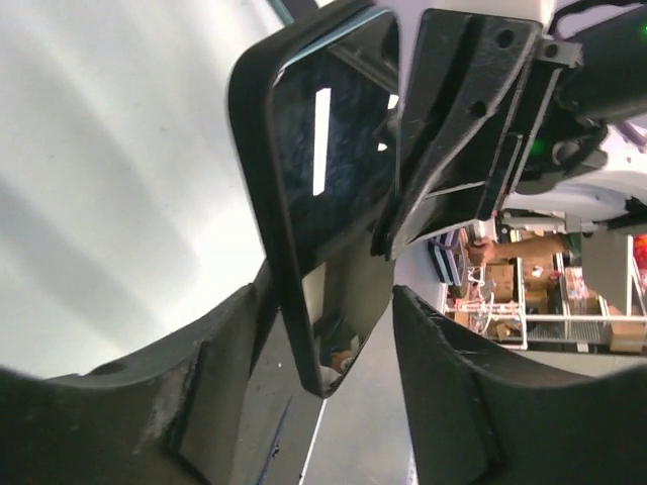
The estimated depth of the point at [359, 91] from the camera is 12.6cm.
The point at [473, 441] lies at roughly 6.5cm from the camera.
The 3D distance between the point at [479, 323] and the point at [473, 441] comes to 416.5cm.
From the lens, the point at [207, 61] is about 29.4cm away.
Along the camera's viewing axis, the point at [377, 341] is 56.1cm out.
Looking through the camera, the point at [42, 96] is about 19.1cm away.
